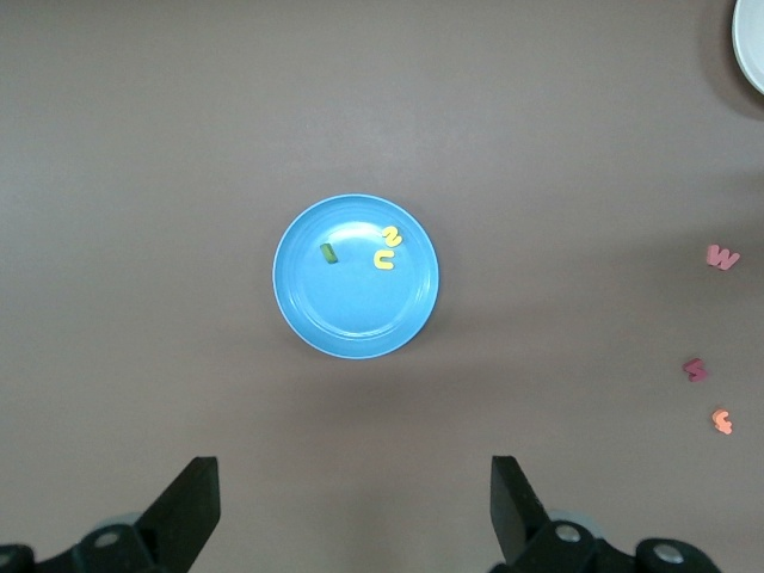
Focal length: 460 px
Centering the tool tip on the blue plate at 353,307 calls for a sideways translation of 0.03 m to the left.
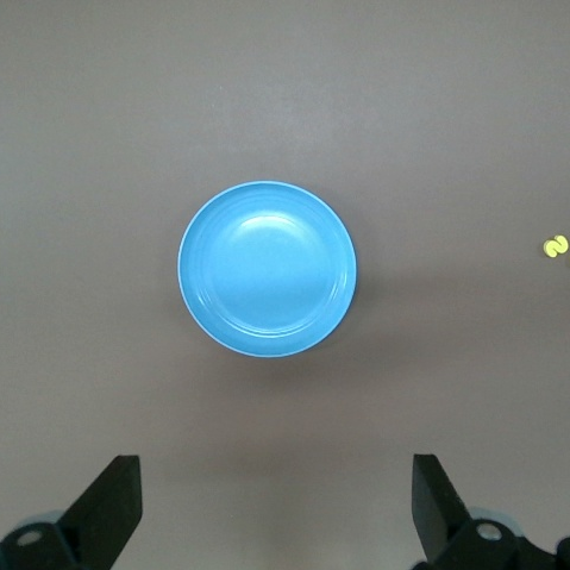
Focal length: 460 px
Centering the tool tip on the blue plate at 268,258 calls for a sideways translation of 0.03 m to the left.
